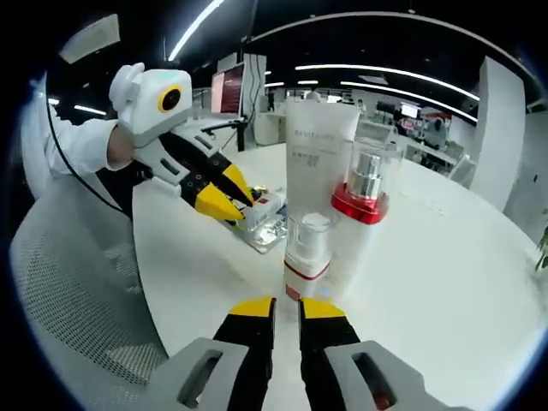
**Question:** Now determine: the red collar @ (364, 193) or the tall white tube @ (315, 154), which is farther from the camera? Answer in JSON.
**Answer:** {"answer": "tall white tube"}

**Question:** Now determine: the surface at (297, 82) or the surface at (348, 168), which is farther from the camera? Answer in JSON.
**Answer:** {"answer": "surface at (297, 82)"}

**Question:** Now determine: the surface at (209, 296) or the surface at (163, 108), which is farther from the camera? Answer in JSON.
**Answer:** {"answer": "surface at (209, 296)"}

